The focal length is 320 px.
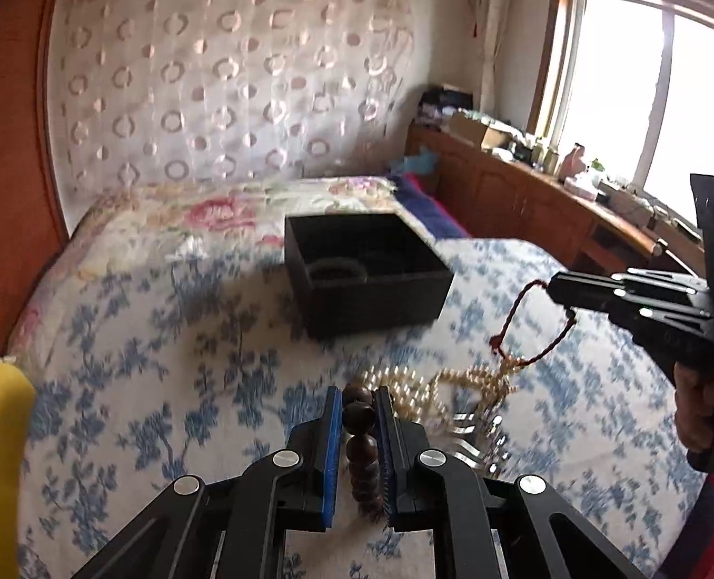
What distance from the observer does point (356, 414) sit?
4.43 inches

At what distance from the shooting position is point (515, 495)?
0.060 meters

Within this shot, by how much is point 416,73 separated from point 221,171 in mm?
1496

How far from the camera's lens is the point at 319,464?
0.074 m

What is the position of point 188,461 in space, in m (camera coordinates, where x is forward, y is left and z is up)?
(0.165, 0.109, -0.108)

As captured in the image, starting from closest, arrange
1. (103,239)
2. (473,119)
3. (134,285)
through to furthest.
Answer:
(134,285) → (103,239) → (473,119)

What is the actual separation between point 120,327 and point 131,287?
0.203 feet

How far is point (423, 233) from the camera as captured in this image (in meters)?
1.147

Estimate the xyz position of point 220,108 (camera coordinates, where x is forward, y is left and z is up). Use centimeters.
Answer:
(162.0, 81.6, 111.4)

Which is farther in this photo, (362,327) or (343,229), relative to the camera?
(343,229)

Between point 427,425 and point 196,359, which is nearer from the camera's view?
point 427,425

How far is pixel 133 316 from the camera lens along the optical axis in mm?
258

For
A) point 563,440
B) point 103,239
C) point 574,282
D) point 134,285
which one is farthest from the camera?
point 103,239

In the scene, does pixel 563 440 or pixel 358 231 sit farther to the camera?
pixel 358 231

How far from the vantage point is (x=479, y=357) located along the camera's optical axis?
27.4cm

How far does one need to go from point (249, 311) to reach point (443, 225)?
1.054m

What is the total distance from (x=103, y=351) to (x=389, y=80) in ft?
7.386

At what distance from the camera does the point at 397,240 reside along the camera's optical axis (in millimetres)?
360

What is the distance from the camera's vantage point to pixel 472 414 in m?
0.224

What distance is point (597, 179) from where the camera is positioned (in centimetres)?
127.3

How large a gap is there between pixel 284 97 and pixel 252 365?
2.000 metres

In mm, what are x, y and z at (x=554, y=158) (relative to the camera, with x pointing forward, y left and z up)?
(1435, -1075, 747)

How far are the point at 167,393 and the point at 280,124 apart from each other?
6.619ft
